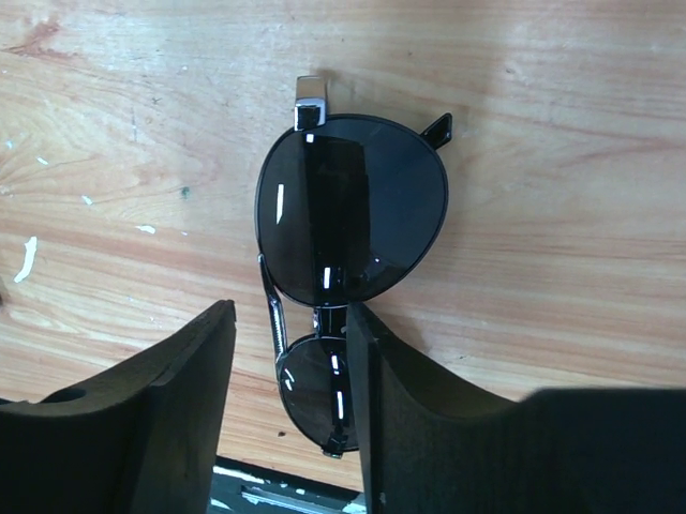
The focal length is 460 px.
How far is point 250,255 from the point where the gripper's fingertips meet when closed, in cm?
3.3

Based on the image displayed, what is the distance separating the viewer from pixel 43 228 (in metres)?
0.183

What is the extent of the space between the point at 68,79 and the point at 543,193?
0.510 ft

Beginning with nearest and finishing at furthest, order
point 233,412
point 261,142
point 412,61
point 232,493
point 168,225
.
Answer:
point 412,61, point 261,142, point 168,225, point 233,412, point 232,493

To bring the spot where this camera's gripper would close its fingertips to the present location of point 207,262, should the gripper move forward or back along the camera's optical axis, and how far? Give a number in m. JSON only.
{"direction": "forward", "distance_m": 0.027}

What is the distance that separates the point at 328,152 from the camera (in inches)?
4.95

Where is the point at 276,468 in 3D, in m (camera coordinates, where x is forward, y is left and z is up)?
(0.239, 0.035, -0.111)

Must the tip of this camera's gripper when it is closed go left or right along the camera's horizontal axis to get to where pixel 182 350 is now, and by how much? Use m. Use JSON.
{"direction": "left", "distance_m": 0.017}

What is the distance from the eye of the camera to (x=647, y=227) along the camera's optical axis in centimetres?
13.7

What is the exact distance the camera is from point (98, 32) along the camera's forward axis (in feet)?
0.445

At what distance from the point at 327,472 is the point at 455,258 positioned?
0.459ft

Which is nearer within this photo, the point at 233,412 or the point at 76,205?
the point at 76,205

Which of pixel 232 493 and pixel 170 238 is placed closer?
pixel 170 238

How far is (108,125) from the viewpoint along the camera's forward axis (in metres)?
0.152

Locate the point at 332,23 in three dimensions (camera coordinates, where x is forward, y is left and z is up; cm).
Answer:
(12.4, 0.3, 6.3)

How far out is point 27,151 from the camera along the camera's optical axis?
0.538 feet

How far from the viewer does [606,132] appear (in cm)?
12.6

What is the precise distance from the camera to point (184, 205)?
6.42 inches

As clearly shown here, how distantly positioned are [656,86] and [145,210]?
0.529 ft

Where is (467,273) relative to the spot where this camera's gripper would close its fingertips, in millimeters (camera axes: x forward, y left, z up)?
(8, -59, 13)

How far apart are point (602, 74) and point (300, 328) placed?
0.418 ft

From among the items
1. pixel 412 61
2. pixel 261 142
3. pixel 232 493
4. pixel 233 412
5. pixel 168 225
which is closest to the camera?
pixel 412 61

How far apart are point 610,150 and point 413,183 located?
53mm

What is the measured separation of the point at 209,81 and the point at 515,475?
0.135 m

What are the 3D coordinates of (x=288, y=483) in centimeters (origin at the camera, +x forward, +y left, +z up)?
(24.6, 2.9, -12.2)

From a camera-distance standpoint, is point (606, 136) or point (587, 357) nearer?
point (606, 136)

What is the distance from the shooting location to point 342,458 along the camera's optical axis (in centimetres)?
22.2
